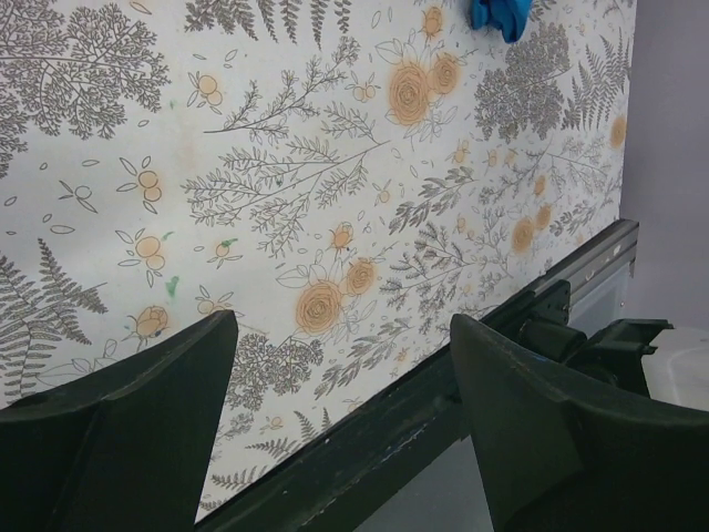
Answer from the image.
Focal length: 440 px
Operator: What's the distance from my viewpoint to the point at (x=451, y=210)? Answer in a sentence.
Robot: In this image, the depth of the point at (x=451, y=210) is roughly 0.384 m.
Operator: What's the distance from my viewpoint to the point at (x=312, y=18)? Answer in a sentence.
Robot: In this image, the depth of the point at (x=312, y=18) is roughly 0.263 m.
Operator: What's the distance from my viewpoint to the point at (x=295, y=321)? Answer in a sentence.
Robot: In this image, the depth of the point at (x=295, y=321) is roughly 0.312 m.
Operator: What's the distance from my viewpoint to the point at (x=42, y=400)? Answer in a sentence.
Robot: In this image, the depth of the point at (x=42, y=400) is roughly 0.074 m.
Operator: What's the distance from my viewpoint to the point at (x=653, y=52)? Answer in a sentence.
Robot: In this image, the depth of the point at (x=653, y=52) is roughly 0.523 m.
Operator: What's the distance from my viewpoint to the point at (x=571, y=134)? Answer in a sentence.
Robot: In this image, the depth of the point at (x=571, y=134) is roughly 0.473 m.
